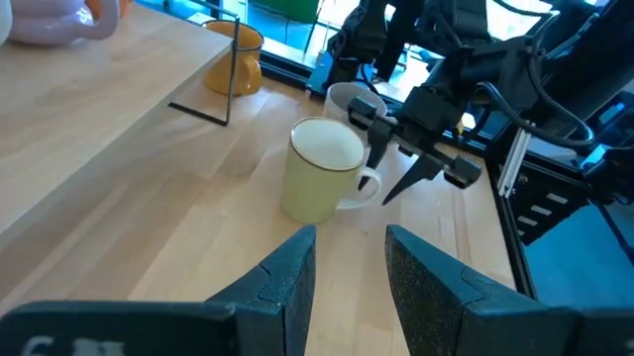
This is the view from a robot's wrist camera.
How much farther from the camera is the spot at pixel 485,142 than the spot at pixel 305,327? Round it.
63 cm
Please give distance of the spot at pixel 485,142 from the spot at pixel 458,120. Round it.
39 cm
please estimate depth for the spot at pixel 457,145
Round it.
70 cm
